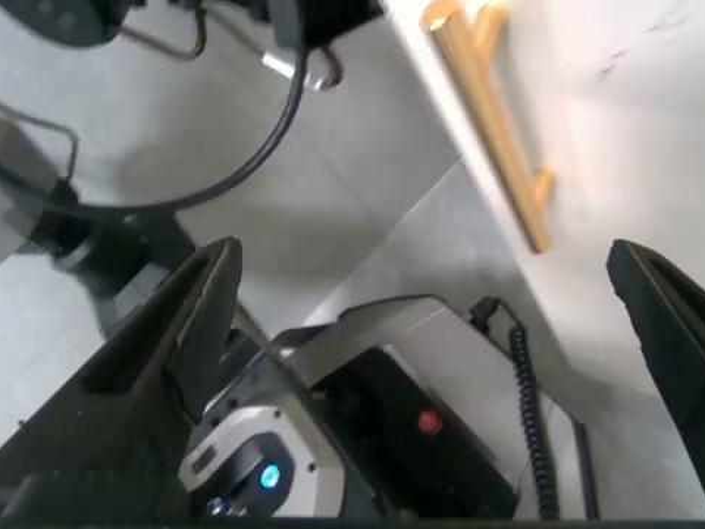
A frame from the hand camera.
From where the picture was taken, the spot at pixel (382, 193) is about 97 cm away.
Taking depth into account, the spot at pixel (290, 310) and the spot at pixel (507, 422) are 59 cm apart.
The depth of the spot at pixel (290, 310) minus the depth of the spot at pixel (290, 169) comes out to 21 cm.
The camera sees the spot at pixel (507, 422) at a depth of 57 cm.
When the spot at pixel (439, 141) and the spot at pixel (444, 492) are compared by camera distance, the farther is the spot at pixel (439, 141).
